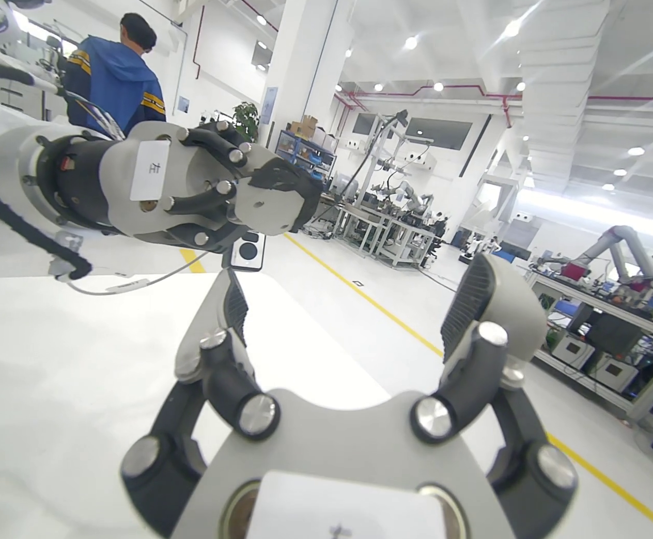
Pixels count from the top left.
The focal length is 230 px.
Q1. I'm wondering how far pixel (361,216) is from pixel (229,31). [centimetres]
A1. ~626.2 centimetres.

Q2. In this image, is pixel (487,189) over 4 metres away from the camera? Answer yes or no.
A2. Yes.

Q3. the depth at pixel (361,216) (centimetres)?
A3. ~416.0 centimetres.

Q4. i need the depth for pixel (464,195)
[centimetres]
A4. ~600.4 centimetres.

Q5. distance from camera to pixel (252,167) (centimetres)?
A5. ~14.2 centimetres.

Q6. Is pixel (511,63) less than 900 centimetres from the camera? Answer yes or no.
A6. Yes.

